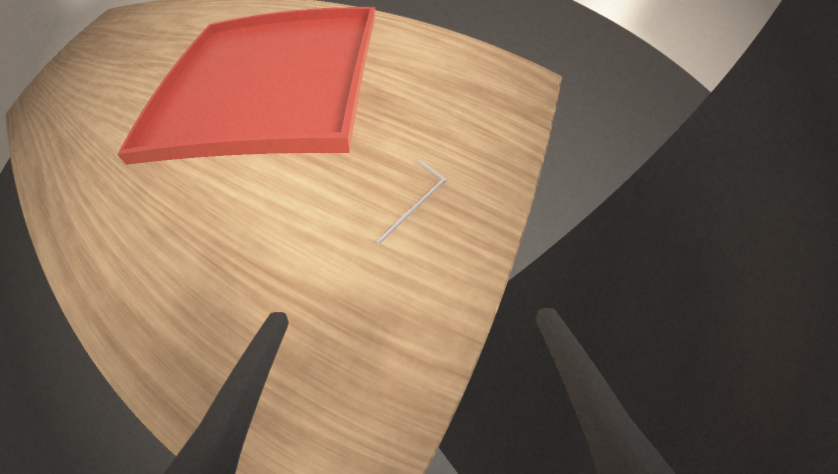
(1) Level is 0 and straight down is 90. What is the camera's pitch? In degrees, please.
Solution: Roughly 65 degrees
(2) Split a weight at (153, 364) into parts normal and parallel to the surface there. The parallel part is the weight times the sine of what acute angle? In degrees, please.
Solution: Roughly 0 degrees
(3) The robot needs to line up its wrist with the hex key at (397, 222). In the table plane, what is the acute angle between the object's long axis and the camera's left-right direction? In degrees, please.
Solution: Roughly 49 degrees
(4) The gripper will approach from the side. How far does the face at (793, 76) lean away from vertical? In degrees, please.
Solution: Roughly 0 degrees
